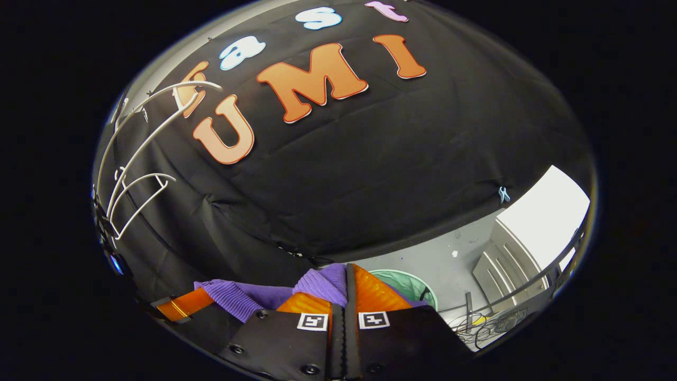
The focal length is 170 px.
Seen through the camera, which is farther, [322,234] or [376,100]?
[322,234]

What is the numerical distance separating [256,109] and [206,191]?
1.941 ft

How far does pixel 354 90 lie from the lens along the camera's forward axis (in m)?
0.55

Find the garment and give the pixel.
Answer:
[238,296]

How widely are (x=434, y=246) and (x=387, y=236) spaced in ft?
1.38

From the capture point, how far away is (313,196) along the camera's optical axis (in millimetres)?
839

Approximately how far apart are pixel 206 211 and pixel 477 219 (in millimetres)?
1910

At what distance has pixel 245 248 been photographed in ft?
2.75

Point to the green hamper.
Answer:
(407, 286)

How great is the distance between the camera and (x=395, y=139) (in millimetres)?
681

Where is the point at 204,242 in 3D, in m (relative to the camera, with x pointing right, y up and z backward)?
(-0.788, -0.313, -0.721)

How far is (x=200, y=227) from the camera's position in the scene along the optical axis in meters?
0.70

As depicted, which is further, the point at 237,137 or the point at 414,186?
the point at 414,186

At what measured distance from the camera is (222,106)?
51.7 cm

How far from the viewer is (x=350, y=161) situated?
737 mm

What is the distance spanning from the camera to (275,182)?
2.555ft

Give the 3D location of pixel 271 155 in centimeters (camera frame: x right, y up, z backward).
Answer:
(-30.4, 19.5, -69.1)

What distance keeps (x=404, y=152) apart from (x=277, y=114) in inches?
23.09

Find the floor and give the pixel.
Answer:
[455,270]

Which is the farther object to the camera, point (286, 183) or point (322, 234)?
point (322, 234)
